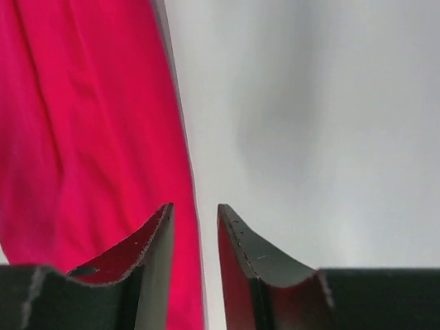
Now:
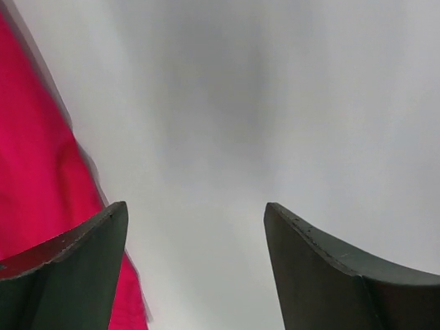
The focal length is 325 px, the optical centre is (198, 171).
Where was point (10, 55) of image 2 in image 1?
[160, 114]
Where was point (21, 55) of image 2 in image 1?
[169, 115]
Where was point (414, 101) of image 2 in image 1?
out of view
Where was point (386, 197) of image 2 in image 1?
out of view
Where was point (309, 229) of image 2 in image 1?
on the gripper
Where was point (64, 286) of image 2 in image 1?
on the gripper
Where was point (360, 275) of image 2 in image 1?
on the gripper
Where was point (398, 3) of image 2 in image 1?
out of view
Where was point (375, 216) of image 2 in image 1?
out of view
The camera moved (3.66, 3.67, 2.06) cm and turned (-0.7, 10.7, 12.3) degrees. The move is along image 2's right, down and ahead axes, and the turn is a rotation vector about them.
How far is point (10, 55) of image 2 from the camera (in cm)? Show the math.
In image 1: (160, 114)
Lens distortion: small
Without the rotation = (160, 114) rotated by (0.7, -10.7, -12.3) degrees = (84, 124)
Disparity in x = 84 − 10 = 74 px
Pixels from centre = 84 − 198 = -114 px
Depth = (focal length × move right − pixels from centre × move ahead) ÷ disparity = (325 × 3.66 − (-114) × 2.06) ÷ 74 = (1189.5 − (-234.84)) ÷ 74 = 1424.34 ÷ 74 = 19.2 cm
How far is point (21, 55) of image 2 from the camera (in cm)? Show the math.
In image 1: (169, 115)
Lens distortion: small
Without the rotation = (169, 115) rotated by (0.7, -10.7, -12.3) degrees = (94, 123)
Disparity in x = 94 − 21 = 73 px
Pixels from centre = 94 − 198 = -104 px
Depth = (focal length × move right − pixels from centre × move ahead) ÷ disparity = (325 × 3.66 − (-104) × 2.06) ÷ 73 = (1189.5 − (-214.24)) ÷ 73 = 1403.74 ÷ 73 = 19.2 cm
